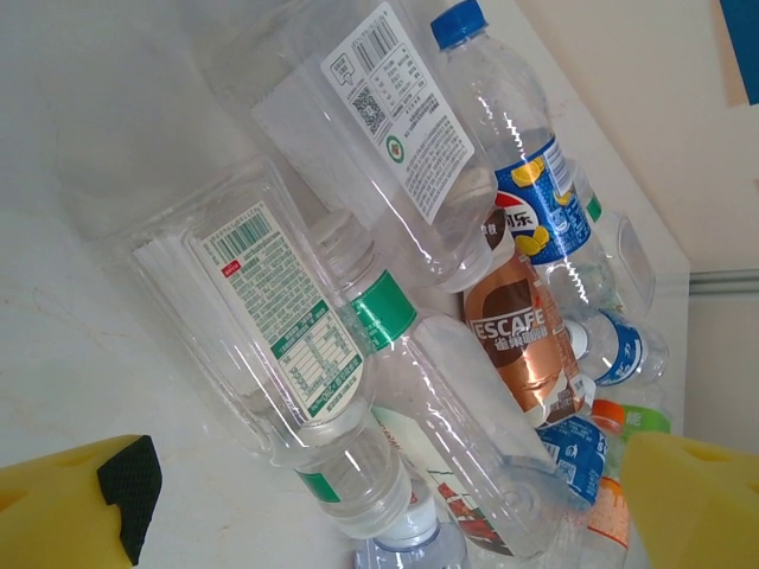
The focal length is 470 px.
Is the white-labelled bottle at (618, 350) found to the left or right of the green-and-white label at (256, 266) in this wrist-cam image? Right.
Without moving the gripper, would the blue-capped bottle at (496, 89) need to be moved left to get in line with it? Yep.
For the green-and-white label to reach the blue-capped bottle at (496, 89), which depth direction relative to the camera is needed: farther or closer? Farther.
To drag the blue-capped bottle at (496, 89) across to the green-and-white label, does it go up or down in the image? Down.
Depth check: is the green-and-white label closer to or farther from the camera than the white-labelled bottle at (618, 350) is? Answer closer or farther. Closer.
